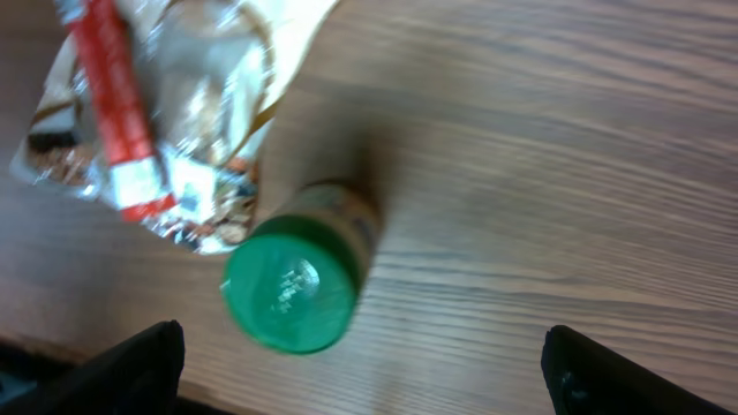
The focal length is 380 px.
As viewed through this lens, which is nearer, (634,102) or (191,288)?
(634,102)

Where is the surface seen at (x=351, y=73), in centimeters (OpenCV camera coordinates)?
(-0.9, -7.7, 21.8)

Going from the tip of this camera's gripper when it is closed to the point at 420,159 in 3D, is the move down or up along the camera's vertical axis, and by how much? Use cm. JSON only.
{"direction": "up", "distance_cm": 6.3}

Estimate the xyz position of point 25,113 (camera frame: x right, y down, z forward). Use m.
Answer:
(-0.249, -0.068, 0.271)

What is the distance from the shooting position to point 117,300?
316mm

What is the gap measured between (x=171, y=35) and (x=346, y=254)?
0.158 m

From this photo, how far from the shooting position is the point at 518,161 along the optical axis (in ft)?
0.710

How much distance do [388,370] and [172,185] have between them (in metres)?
0.201

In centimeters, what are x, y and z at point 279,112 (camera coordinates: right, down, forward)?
(-5.4, -5.9, 23.4)

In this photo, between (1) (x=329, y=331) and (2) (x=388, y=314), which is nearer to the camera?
(1) (x=329, y=331)

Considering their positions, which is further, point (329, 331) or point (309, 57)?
point (309, 57)

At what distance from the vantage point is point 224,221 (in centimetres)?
24.3

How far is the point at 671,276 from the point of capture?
8.68 inches

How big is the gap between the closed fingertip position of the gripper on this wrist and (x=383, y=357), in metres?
0.202

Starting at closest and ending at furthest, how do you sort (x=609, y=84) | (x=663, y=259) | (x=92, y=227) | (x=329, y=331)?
(x=329, y=331), (x=609, y=84), (x=663, y=259), (x=92, y=227)

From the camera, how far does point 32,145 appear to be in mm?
236

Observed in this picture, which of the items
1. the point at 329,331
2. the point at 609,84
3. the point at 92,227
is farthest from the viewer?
the point at 92,227

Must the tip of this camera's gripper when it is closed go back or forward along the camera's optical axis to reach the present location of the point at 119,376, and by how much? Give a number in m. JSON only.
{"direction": "back", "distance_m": 0.024}

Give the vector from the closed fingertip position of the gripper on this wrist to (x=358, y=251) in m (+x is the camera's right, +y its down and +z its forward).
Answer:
(-0.004, -0.012, 0.095)

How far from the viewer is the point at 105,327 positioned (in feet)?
1.082

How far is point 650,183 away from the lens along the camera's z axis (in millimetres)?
206

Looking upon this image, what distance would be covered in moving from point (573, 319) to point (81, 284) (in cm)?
38.7

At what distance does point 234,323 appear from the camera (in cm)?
29.8

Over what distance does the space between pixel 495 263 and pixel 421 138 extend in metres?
0.093

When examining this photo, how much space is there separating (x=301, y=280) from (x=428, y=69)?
0.438ft

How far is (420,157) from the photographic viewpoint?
0.742ft

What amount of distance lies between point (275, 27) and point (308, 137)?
0.065 m
